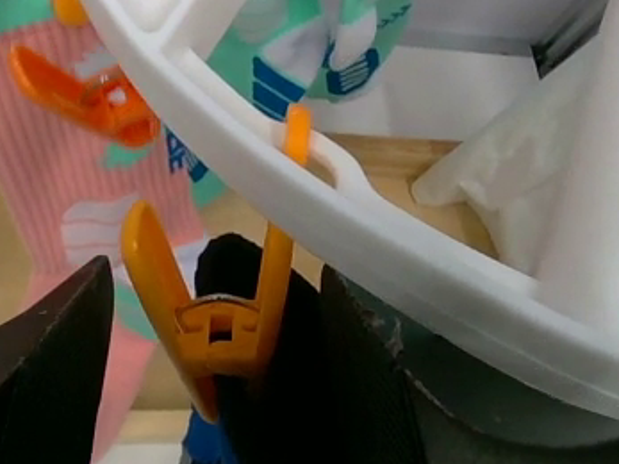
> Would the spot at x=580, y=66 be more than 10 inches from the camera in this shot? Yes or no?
Yes.
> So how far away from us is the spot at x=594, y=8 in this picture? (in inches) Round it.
Roughly 28 inches.
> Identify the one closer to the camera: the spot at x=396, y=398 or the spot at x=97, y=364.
The spot at x=396, y=398.
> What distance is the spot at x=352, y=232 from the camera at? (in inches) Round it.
Roughly 4 inches.
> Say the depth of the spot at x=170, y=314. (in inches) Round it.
Roughly 5 inches.
